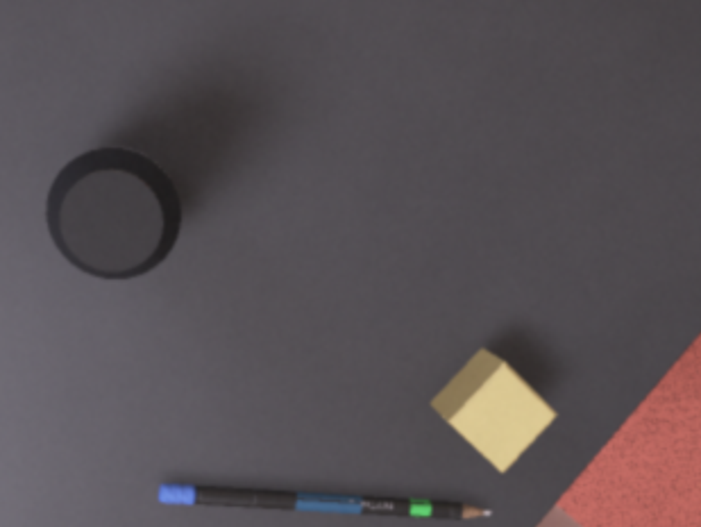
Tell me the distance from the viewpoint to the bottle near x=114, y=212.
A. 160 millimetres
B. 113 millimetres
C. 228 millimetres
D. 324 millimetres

D.

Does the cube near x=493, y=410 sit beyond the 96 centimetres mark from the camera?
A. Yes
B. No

B.

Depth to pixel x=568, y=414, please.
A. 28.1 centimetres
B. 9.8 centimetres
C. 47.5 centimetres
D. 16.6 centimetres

C.

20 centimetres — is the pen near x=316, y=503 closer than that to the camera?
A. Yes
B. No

B.

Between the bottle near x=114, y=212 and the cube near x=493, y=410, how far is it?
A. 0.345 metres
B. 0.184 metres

B.

